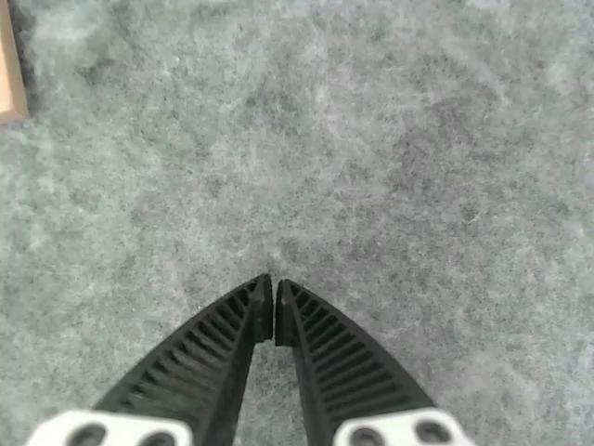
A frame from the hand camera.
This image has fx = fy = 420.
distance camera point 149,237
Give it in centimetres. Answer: About 13.2 cm.
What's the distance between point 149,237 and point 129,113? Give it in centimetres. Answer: ~4.0 cm
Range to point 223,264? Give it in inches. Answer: About 5.3 in.
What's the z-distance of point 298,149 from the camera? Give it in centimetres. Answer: It's about 14.0 cm away.
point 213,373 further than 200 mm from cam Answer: nope
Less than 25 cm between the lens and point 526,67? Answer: yep
